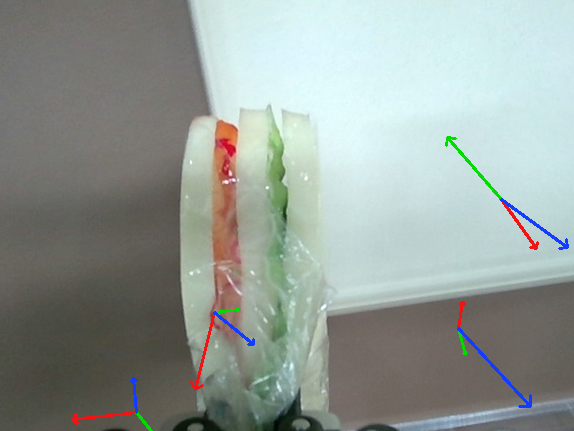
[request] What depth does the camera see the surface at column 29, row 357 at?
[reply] 35.7 cm
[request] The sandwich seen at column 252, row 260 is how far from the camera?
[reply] 14.2 cm
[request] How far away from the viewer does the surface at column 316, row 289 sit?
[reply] 14.7 cm
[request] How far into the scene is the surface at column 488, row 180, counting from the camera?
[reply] 30.7 cm
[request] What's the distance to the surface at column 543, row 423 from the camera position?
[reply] 35.7 cm
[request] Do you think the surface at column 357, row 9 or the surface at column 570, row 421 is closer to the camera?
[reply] the surface at column 357, row 9
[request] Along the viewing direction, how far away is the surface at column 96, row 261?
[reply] 33.4 cm
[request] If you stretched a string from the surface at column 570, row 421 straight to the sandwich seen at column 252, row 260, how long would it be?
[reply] 37.1 cm
